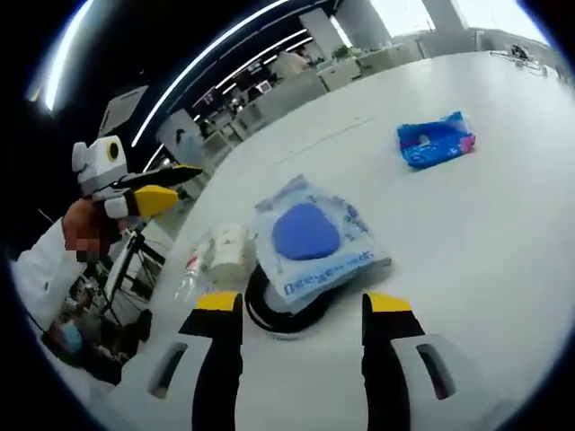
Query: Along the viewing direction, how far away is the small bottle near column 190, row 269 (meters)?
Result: 0.267m
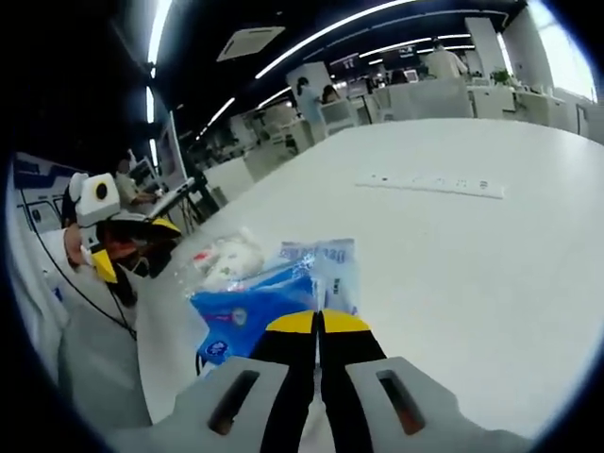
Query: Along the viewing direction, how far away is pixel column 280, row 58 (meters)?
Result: 3.658m
